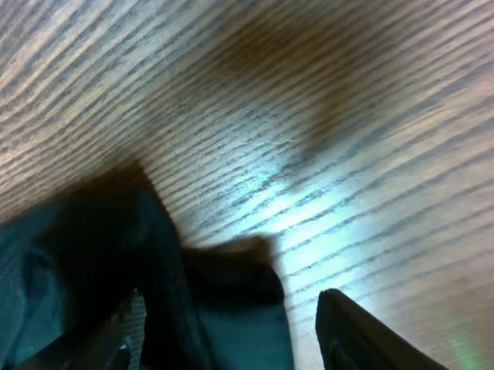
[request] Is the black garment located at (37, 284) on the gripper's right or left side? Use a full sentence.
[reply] Measured against the claw, the black garment located at (37, 284) lies left.
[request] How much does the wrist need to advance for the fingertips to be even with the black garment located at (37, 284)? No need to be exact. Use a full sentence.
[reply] The fingertips would draw even with the black garment located at (37, 284) after a forward move of 2 centimetres.
